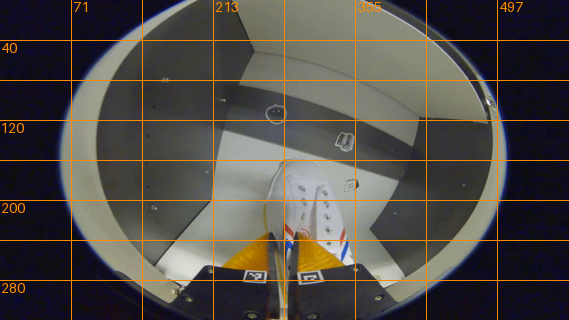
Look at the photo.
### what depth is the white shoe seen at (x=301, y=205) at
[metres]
0.156

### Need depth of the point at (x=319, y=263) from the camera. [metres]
0.076

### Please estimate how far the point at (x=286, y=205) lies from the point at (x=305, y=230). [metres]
0.037

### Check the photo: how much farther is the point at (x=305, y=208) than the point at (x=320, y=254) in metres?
0.066

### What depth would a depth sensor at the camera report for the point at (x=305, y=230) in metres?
0.140

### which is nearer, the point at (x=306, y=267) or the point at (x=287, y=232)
point at (x=306, y=267)

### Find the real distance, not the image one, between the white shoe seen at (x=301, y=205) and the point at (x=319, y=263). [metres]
0.083

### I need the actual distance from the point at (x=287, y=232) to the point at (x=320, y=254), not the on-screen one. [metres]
0.050

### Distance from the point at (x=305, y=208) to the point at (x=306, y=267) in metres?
0.084

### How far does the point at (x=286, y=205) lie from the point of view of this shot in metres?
0.151

